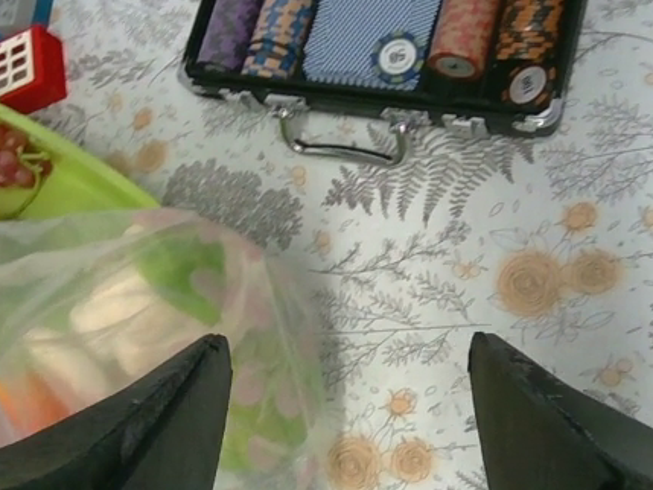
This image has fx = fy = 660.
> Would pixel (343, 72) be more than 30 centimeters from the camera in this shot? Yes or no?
yes
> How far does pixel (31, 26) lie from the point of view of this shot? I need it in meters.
0.637 meters
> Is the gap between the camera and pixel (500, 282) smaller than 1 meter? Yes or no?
yes
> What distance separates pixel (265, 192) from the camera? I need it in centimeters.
52.4 centimeters
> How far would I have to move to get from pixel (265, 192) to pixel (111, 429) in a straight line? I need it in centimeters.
43.8 centimeters
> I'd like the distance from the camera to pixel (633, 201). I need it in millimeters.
423 millimeters
